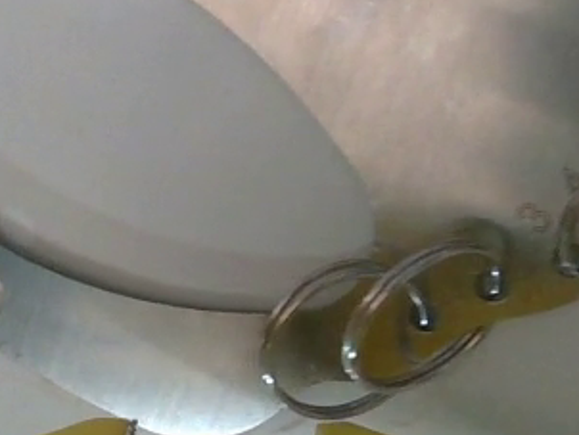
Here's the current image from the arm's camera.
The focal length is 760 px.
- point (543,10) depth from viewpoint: 9.2 centimeters.
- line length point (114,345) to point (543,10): 8.1 centimeters.
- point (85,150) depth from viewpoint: 11.9 centimeters.
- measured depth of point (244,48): 10.6 centimeters.
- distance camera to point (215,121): 10.9 centimeters.
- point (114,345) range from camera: 12.3 centimeters.
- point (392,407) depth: 10.8 centimeters.
